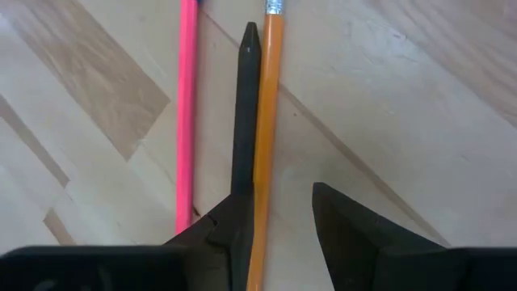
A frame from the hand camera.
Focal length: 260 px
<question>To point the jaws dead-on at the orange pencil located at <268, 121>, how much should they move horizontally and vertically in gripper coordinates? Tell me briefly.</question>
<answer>The gripper should go 6 millimetres left and 26 millimetres up.</answer>
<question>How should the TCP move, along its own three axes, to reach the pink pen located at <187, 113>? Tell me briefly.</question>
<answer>Travel 46 millimetres left, 26 millimetres up and 31 millimetres forward.</answer>
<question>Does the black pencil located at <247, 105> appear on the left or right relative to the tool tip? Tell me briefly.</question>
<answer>For the black pencil located at <247, 105>, it's left.</answer>
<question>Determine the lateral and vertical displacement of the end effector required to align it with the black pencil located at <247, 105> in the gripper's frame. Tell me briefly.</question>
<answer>Shift 16 millimetres left and 32 millimetres up.</answer>
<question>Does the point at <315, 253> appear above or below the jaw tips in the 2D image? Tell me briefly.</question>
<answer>In the 2D image, the point at <315, 253> is below the jaw tips.</answer>
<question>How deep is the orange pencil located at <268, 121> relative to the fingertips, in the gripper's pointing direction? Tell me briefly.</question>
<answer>I'd say 16 millimetres.</answer>
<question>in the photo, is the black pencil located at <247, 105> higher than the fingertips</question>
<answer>Yes.</answer>
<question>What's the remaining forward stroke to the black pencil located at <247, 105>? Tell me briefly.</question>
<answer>Approximately 20 millimetres.</answer>
